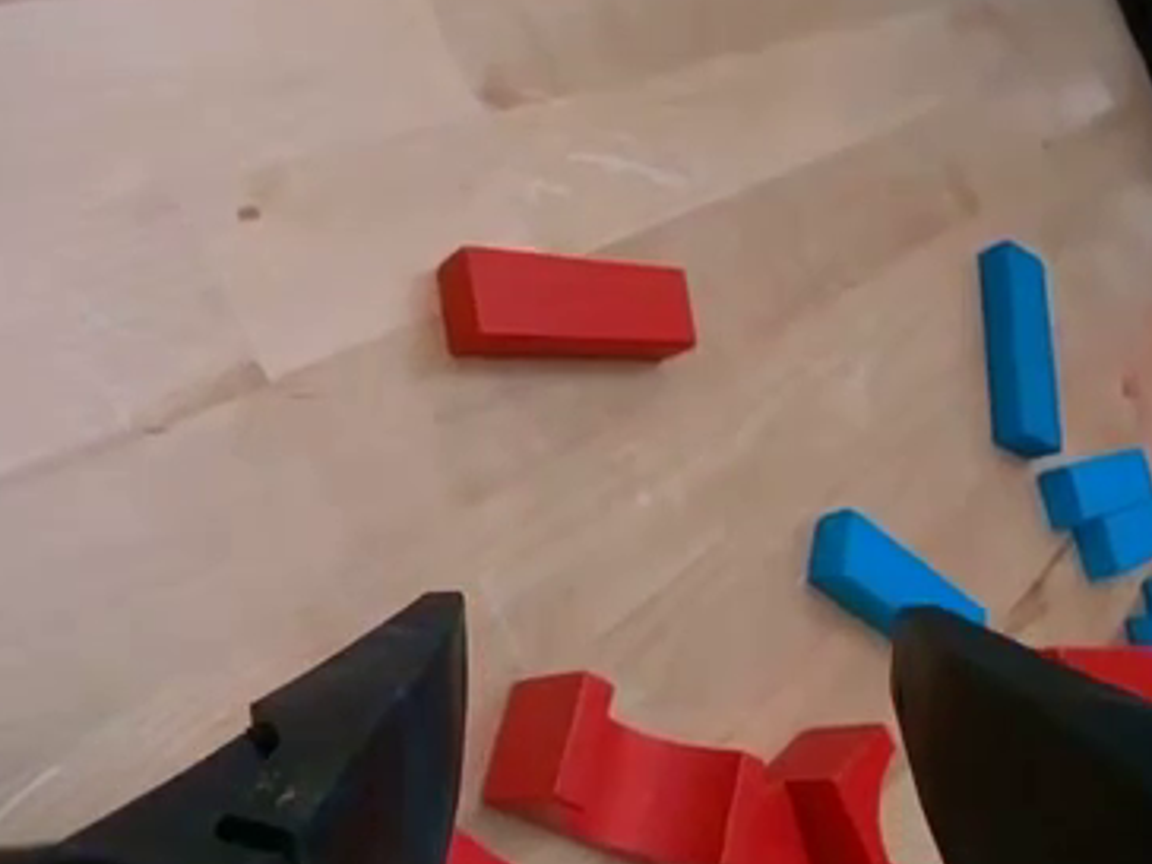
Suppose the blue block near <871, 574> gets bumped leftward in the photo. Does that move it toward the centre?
Yes.
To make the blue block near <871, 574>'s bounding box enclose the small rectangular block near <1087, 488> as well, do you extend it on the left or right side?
Right.
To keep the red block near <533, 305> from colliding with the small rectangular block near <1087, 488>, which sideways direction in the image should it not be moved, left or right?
Right.
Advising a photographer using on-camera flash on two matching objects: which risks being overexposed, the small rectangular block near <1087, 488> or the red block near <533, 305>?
The red block.
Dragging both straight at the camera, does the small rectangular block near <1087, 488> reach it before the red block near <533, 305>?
No.
